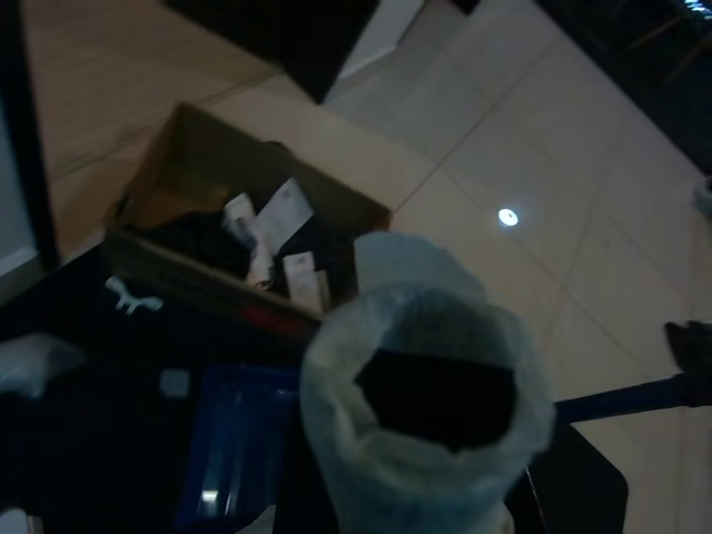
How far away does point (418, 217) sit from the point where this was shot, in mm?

About 1073 millimeters.

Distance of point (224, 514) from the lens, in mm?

About 622 millimeters.

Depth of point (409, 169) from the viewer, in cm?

About 113.6 centimeters.

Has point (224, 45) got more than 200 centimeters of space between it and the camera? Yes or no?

No.

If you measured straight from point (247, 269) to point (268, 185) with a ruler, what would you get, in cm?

About 17.3 centimeters.

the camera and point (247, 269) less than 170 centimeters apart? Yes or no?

Yes.

